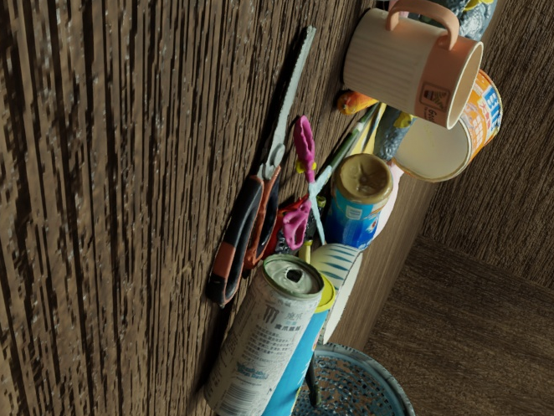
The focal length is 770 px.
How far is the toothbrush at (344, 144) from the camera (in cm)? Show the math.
Edges: (375, 110), (314, 188)
True span across the view ≈ 10.8 cm
Apparent span = √((375 − 314)² + (188 − 110)²) = 99 px
Depth = focal length × true span / apparent span = 770 × 10.8 / 99 = 84.0 cm
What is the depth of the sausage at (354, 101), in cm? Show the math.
Edges: (335, 106), (378, 101)
True span across the view ≈ 4.4 cm
Apparent span = √((378 − 335)² + (106 − 101)²) = 43 px
Depth = focal length × true span / apparent span = 770 × 4.4 / 43 = 78.8 cm
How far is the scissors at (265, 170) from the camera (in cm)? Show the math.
Edges: (315, 31), (213, 304)
True span across the view ≈ 21.8 cm
Apparent span = √((315 − 213)² + (304 − 31)²) = 291 px
Depth = focal length × true span / apparent span = 770 × 21.8 / 291 = 57.7 cm
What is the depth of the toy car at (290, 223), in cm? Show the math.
Edges: (308, 196), (260, 259)
True span across the view ≈ 7.1 cm
Apparent span = √((308 − 260)² + (259 − 196)²) = 79 px
Depth = focal length × true span / apparent span = 770 × 7.1 / 79 = 69.2 cm
